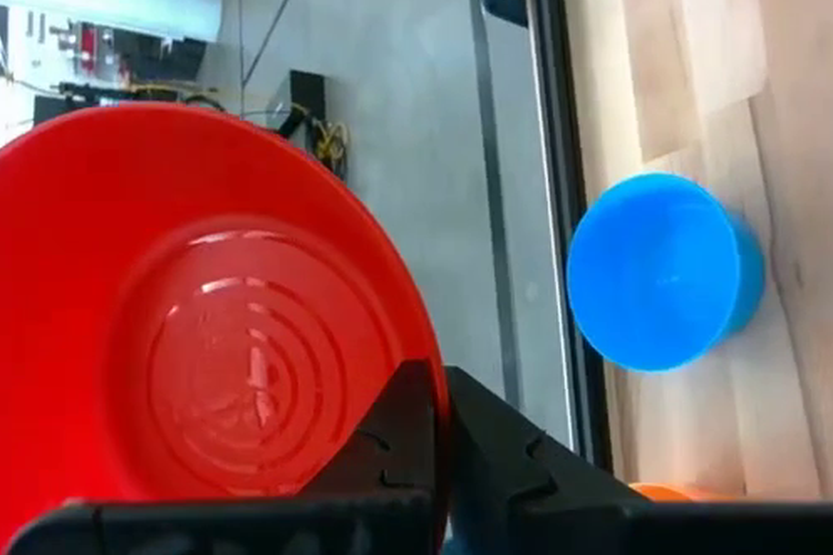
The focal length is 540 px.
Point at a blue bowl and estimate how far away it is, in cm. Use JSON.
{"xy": [664, 265], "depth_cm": 36.0}
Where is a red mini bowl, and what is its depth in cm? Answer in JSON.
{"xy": [155, 327], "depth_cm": 14.1}
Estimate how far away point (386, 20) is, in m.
2.537
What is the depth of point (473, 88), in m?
1.946
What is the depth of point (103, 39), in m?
4.238
